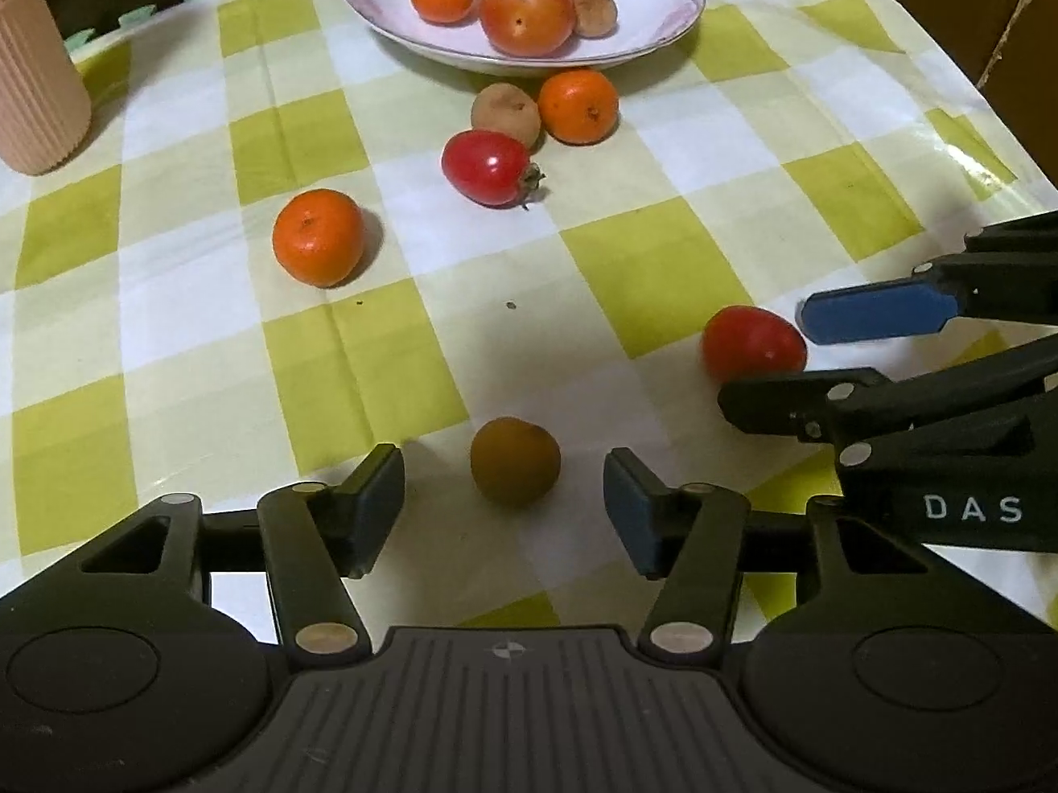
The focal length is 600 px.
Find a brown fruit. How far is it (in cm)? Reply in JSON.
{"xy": [507, 110], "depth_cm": 22.6}
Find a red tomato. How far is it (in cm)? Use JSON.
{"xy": [743, 342], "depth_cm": 18.5}
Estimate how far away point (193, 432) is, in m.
0.178
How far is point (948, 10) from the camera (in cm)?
56.4
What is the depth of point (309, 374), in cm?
19.2
